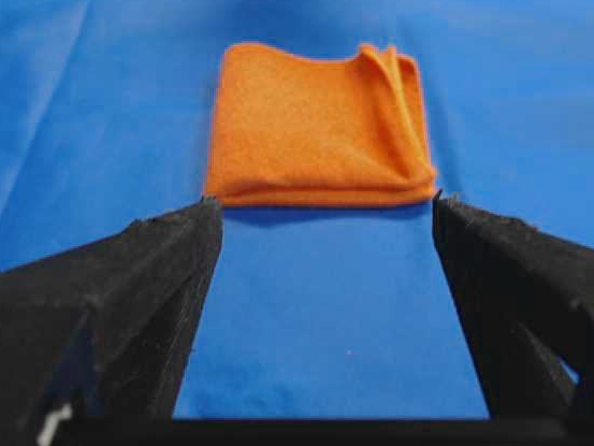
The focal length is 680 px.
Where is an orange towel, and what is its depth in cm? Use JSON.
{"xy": [320, 127], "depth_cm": 44.1}
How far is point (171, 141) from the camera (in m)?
0.459
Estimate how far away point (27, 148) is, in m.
0.453
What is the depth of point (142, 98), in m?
0.496
